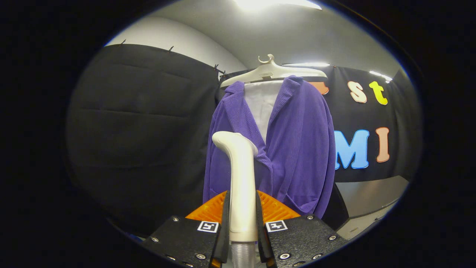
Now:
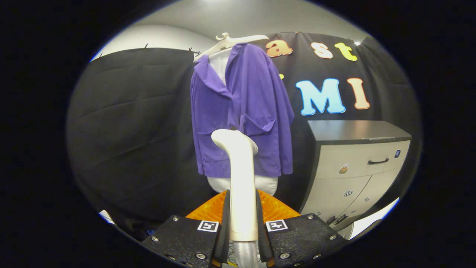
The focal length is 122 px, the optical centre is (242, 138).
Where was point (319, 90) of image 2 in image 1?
[349, 143]
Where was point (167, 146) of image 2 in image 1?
[167, 174]
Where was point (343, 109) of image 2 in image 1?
[366, 164]
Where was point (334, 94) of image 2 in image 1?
[361, 148]
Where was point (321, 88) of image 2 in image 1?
[351, 141]
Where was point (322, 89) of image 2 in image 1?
[351, 143]
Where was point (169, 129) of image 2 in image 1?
[173, 156]
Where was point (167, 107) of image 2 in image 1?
[177, 130]
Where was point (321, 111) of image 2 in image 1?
[345, 166]
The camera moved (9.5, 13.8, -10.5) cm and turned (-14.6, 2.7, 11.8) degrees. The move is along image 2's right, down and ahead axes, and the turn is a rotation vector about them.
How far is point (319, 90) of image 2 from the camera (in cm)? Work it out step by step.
In image 1: (349, 143)
Lens distortion: too large to triangulate
Depth by eye: about 71.6 cm
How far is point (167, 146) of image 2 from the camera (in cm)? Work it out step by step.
In image 1: (167, 174)
Lens distortion: too large to triangulate
Depth by eye: about 84.7 cm
